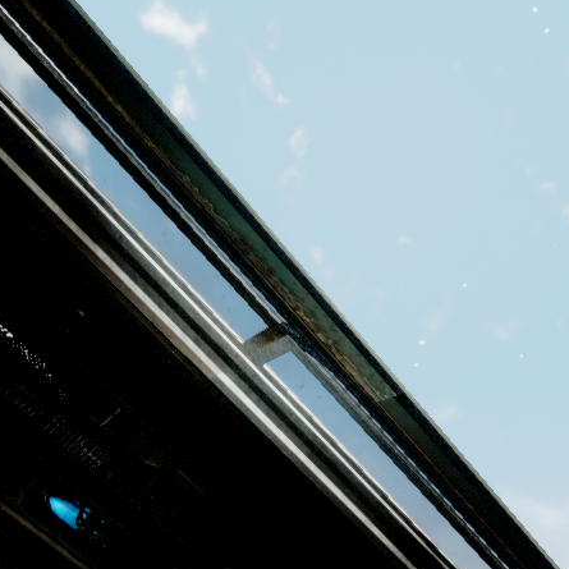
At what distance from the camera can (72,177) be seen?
97.0 inches

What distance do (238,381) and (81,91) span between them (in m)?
1.97

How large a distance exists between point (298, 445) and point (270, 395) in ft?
1.70

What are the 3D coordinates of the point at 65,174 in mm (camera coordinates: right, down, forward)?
(-1293, -637, 2474)

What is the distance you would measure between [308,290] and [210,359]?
1943 mm

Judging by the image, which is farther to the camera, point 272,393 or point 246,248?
point 272,393

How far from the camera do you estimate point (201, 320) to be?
268cm

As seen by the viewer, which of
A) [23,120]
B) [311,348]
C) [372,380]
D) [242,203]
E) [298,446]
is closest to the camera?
[242,203]

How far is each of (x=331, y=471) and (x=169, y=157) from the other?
270cm

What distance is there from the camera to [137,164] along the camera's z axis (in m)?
2.18

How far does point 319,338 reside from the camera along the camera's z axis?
117cm

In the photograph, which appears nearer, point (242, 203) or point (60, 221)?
point (242, 203)

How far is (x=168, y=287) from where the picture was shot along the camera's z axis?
8.65 ft

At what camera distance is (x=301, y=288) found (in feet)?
3.59

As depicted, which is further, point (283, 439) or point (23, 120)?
point (283, 439)

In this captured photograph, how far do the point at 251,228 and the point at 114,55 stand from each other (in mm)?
478

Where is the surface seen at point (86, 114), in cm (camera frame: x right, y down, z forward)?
(-102, -86, 220)

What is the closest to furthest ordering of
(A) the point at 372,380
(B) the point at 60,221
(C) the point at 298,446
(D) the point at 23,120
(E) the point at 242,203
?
1. (E) the point at 242,203
2. (A) the point at 372,380
3. (D) the point at 23,120
4. (B) the point at 60,221
5. (C) the point at 298,446

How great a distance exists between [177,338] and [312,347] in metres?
1.53

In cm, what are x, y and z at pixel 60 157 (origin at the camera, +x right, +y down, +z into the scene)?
(-129, -72, 242)

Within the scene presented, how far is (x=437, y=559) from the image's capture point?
3.08m

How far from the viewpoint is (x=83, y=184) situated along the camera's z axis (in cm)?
246

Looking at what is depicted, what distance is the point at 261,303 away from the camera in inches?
91.7
